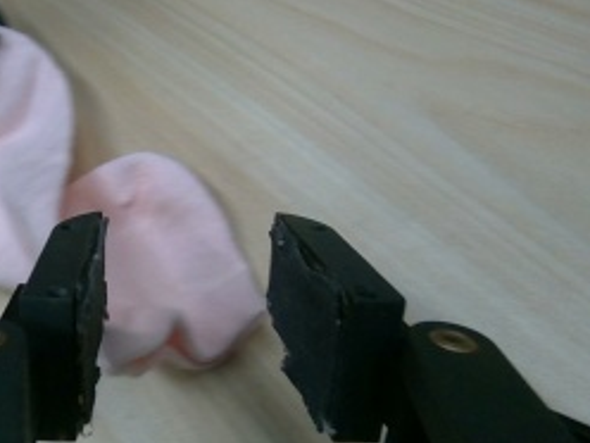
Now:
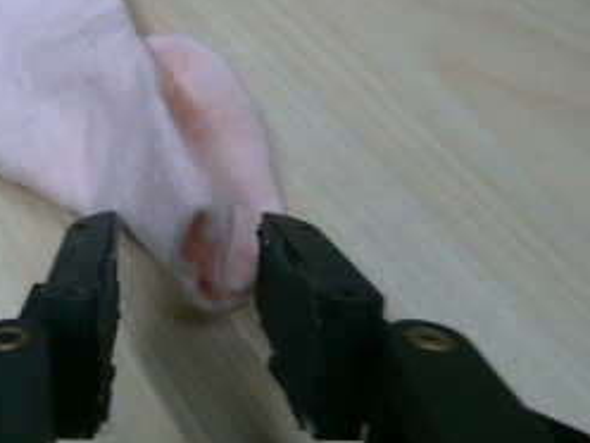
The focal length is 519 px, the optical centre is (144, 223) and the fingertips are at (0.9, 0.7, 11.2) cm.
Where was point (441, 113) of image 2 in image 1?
[439, 151]
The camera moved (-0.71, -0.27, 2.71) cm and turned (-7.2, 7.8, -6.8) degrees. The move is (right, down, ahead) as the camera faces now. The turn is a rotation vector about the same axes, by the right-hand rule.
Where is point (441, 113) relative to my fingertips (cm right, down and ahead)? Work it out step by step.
Same point in image 1: (439, 151)
Lens distortion: small
Without the rotation = (439, 151) rotated by (7.2, -7.8, 6.8) degrees = (366, 120)
Shift in x = 366 - 441 = -75 px
Pixels from centre = 366 - 144 = 222 px
Depth = (focal length * move right - pixels from centre * move ahead) / shift = (519 * (-0.71) - 222 * 2.71) / (-75) = (-368.49 - 601.62) / (-75) = -970.11 / (-75) = 12.9 cm
Right of the camera = (x - centre x) * depth / focal length = (441 - 144) * 12.9 / 519 = 7.4 cm
Down from the camera = (y - centre y) * depth / focal length = (113 - 223) * 12.9 / 519 = -2.7 cm
From the fingertips = (right, down, depth) - fingertips = (7.4, -2.7, 12.9) - (0.9, 0.7, 11.2) = (6.5, -3.4, 1.7) cm
Between the fingers? no
